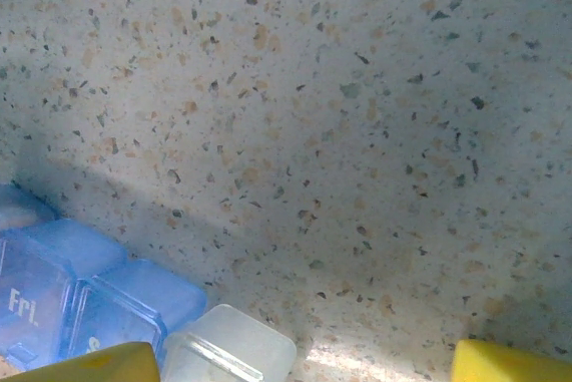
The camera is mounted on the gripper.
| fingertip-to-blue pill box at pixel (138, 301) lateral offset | left: 4.1 centimetres |
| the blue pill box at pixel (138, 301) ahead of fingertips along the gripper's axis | 0.9 centimetres |
